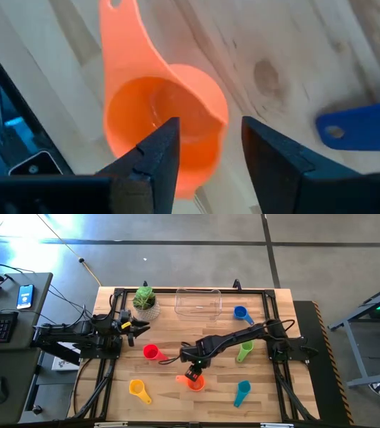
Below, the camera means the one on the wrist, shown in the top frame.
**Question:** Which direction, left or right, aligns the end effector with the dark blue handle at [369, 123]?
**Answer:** right

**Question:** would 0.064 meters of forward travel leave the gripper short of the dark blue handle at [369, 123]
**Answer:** No

